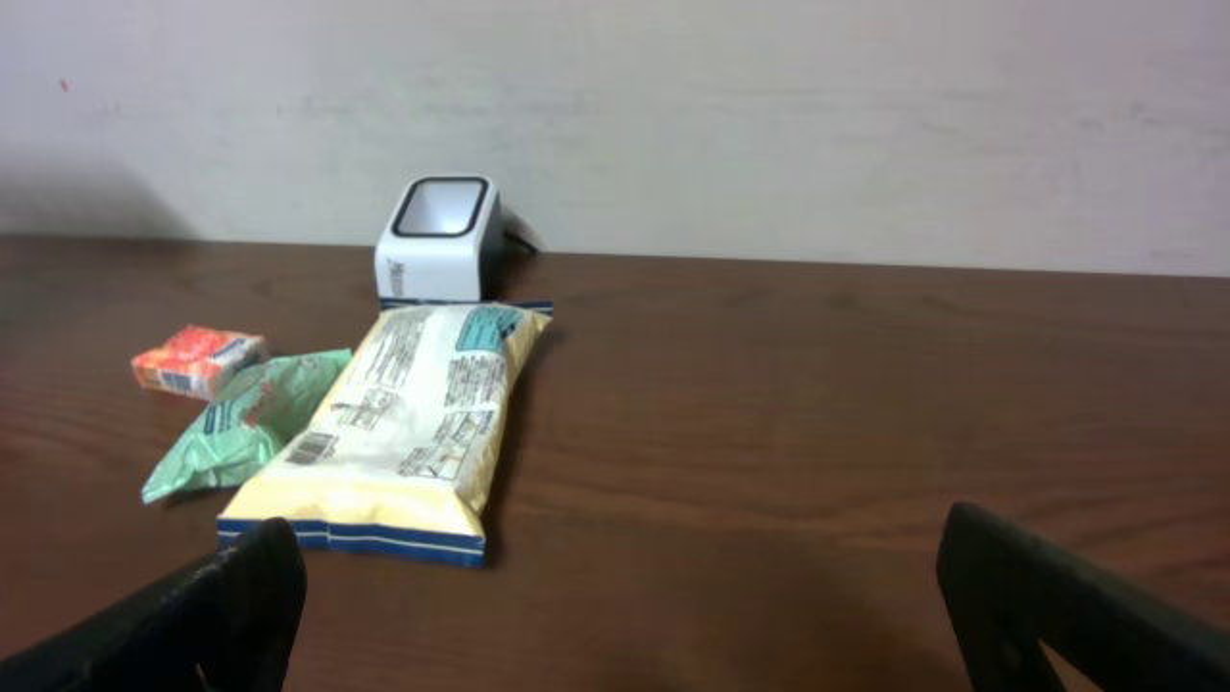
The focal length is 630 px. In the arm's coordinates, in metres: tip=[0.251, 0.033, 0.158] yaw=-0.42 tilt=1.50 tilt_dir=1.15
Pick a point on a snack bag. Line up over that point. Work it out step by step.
Snack bag: pixel (414, 433)
Spot straight below the gripper: below the image
Error right in the image: about -0.112 m
Error up in the image: about 0.204 m
Image right, in the arm's axes = (cos(yaw), sin(yaw)) = (cos(-0.42), sin(-0.42)) = (0.913, -0.408)
Image up, in the arm's axes = (-sin(yaw), cos(yaw)) = (0.408, 0.913)
Move = error right * image right + error up * image up = -0.112 * (0.913, -0.408) + 0.204 * (0.408, 0.913) = (-0.019, 0.232) m
Target = tip + move = (0.251, 0.033) + (-0.019, 0.232) = (0.232, 0.265) m
Length of the move = sqrt((-0.019)^2 + 0.232^2) = 0.233 m
Lined up before the move (within 0.02 m)? 0.233 >= 0.02, so no
